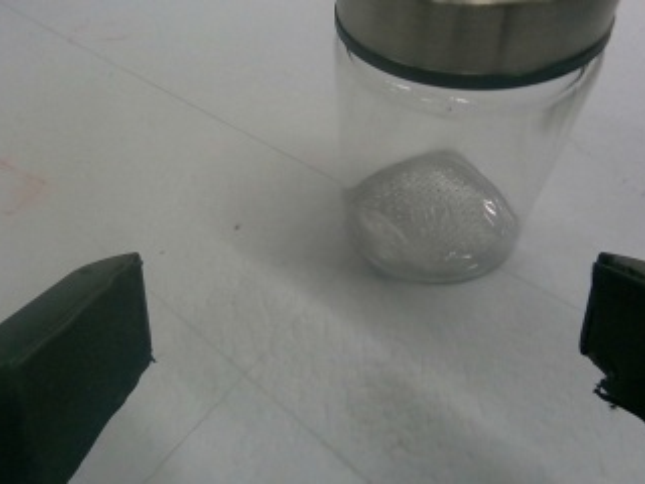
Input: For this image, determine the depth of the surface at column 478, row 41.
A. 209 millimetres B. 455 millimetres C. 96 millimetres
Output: C. 96 millimetres
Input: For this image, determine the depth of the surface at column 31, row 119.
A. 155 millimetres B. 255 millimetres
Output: B. 255 millimetres
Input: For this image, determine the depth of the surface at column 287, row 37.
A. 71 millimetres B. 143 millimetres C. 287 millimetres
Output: C. 287 millimetres
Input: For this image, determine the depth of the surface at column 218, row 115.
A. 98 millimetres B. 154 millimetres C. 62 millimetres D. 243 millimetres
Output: D. 243 millimetres
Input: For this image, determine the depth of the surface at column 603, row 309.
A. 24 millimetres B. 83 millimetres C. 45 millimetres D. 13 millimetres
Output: B. 83 millimetres
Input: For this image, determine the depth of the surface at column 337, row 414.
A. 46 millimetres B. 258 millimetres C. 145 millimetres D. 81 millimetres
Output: C. 145 millimetres
